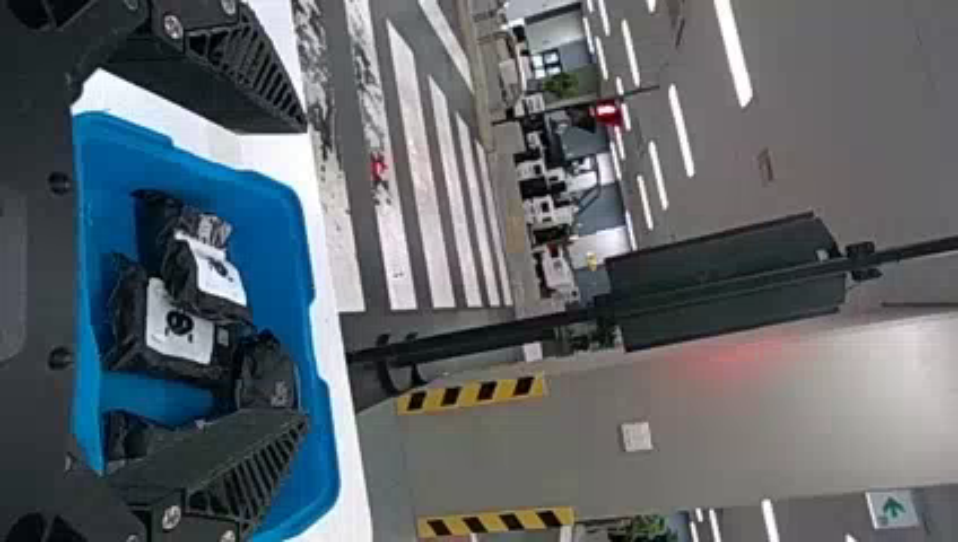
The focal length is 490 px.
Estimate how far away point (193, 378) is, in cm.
38.6
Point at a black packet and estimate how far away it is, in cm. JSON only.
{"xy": [175, 346], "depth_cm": 37.0}
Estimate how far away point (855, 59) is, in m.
2.738
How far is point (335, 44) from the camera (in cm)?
270.2
